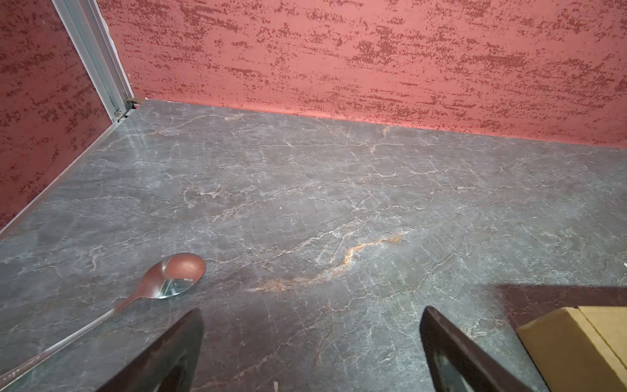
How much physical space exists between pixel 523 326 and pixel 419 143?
0.939 feet

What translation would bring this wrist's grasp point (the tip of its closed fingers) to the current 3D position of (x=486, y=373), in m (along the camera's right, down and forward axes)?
(0.050, -0.004, -0.033)

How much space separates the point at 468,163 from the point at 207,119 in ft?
1.452

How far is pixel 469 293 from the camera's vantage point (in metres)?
0.216

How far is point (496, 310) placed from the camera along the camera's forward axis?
208 mm

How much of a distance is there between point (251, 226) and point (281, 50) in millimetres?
287

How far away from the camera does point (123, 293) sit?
17.4 cm

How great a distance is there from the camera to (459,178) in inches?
13.58

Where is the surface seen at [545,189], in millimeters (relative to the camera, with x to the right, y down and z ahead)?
(384, -8, 359)

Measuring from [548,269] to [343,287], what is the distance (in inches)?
9.64

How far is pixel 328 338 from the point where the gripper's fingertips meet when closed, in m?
0.097

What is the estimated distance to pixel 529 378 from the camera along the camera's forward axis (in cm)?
17.6

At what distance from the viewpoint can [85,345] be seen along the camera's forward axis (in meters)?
0.150

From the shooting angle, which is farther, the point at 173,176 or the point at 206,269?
the point at 173,176

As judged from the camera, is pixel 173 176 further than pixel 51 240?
Yes

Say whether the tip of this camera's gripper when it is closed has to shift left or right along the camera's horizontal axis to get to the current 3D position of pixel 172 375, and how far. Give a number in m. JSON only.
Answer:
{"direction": "left", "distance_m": 0.049}

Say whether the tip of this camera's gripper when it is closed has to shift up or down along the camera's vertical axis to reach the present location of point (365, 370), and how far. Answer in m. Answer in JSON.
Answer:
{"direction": "down", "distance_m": 0.070}

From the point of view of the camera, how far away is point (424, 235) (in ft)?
0.847

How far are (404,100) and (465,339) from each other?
1.459ft

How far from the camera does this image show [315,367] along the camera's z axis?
0.160 metres

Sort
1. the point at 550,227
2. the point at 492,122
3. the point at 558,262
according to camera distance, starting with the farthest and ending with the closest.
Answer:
1. the point at 492,122
2. the point at 550,227
3. the point at 558,262

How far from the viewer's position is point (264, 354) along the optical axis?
161mm

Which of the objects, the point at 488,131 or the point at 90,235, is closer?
the point at 90,235

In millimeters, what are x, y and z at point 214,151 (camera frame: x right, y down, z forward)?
(-134, -55, 307)

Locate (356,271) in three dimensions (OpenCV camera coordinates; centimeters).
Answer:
(4.5, 7.0, 21.5)

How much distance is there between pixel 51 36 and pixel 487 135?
0.771 meters

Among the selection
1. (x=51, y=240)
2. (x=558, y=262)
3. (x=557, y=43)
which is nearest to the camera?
(x=51, y=240)
